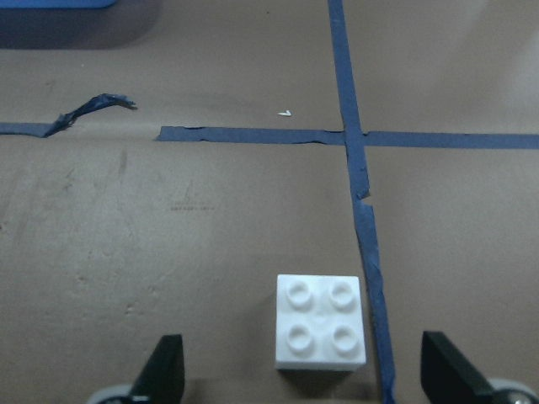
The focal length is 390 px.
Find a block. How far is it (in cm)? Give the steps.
Pixel: (318, 330)
Edges: (320, 370), (322, 276)
Size in the image = √((322 − 320)² + (370 − 276)²) = 94 px
Real size ≈ 3.3 cm
Distance = focal length × real size ÷ size in the image = 390 × 3.3 ÷ 94 = 13.7 cm
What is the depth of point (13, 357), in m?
0.153
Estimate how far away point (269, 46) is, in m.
0.247
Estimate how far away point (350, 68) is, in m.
0.239
